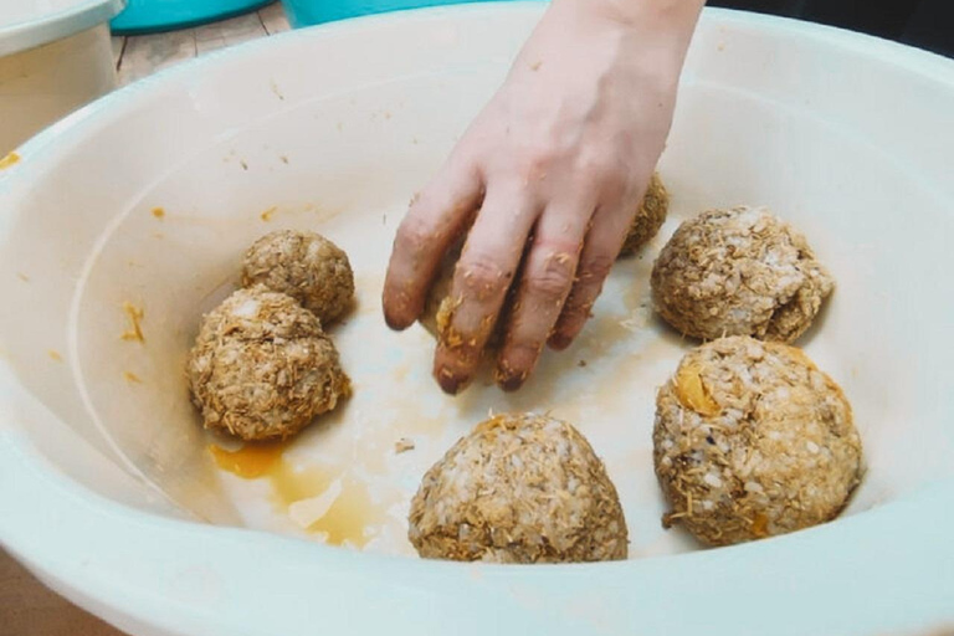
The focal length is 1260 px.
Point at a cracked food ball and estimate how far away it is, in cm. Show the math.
Pixel: (518, 498)
Endpoints: (414, 498), (617, 498)
Size in pixels = 617 - 414 = 203 px
Physical size ≈ 7.0 cm
Distance = focal length · physical size / size in pixels = 1260 · 7.0 / 203 = 43.4 cm
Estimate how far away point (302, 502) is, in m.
0.52
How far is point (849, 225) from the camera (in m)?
0.56
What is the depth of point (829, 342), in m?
0.56
